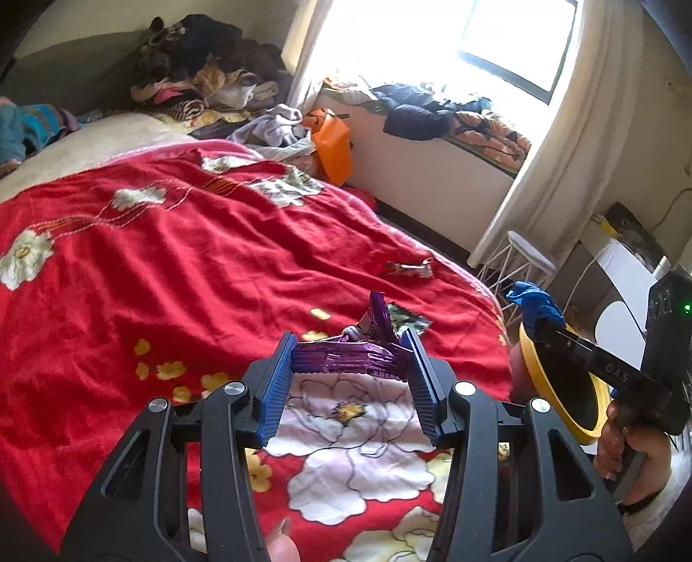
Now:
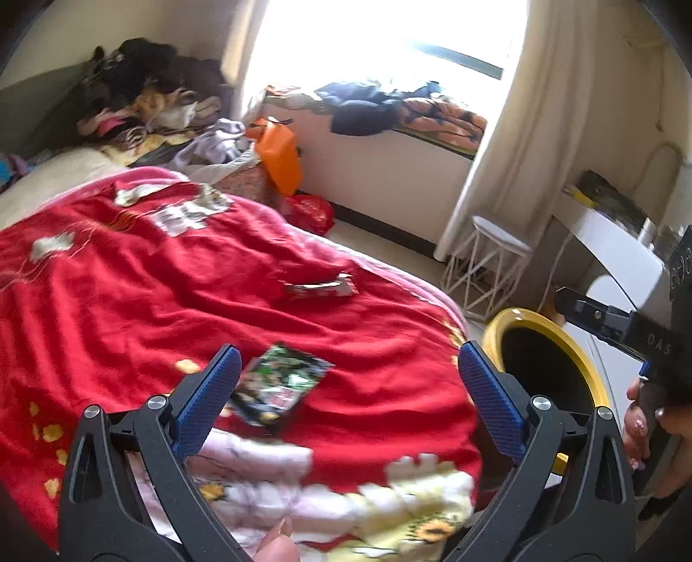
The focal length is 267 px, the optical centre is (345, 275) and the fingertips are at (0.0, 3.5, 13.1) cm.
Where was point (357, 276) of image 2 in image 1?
[433, 264]
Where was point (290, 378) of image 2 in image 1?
[404, 328]
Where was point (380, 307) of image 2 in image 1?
[451, 290]
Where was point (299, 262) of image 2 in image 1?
[393, 246]
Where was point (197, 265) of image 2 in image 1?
[312, 235]
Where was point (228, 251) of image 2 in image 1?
[337, 229]
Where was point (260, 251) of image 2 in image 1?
[361, 233]
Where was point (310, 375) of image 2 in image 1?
[416, 328]
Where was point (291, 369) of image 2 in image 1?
[402, 322]
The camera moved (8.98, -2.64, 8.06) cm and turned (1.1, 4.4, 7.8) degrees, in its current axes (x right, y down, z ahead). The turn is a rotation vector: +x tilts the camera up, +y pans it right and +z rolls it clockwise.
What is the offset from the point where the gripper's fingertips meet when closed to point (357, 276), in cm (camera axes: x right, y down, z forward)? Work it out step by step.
In image 1: (433, 264)
Lens distortion: too large to triangulate
Depth by eye ≈ 33.2 cm
Right of the camera = (x − centre x) × depth ÷ focal length = (357 − 345) × 33.2 ÷ 267 = 1.5 cm
Down from the camera = (y − centre y) × depth ÷ focal length = (276 − 275) × 33.2 ÷ 267 = 0.1 cm
Offset = (right, down, depth) − fingertips = (1.5, 0.1, 33.2) − (0.0, 3.5, 13.1) = (1.5, -3.4, 20.1) cm
Would closing now pinch that exact spot? no
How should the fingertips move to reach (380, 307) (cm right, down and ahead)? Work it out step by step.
In image 1: (451, 290)
Lens distortion: too large to triangulate
Depth by eye ≈ 30.6 cm
Right of the camera = (x − centre x) × depth ÷ focal length = (380 − 345) × 30.6 ÷ 267 = 4.0 cm
Down from the camera = (y − centre y) × depth ÷ focal length = (307 − 275) × 30.6 ÷ 267 = 3.7 cm
Offset = (right, down, depth) − fingertips = (4.0, 3.7, 30.6) − (0.0, 3.5, 13.1) = (4.0, 0.2, 17.5) cm
Would closing now pinch that exact spot? no
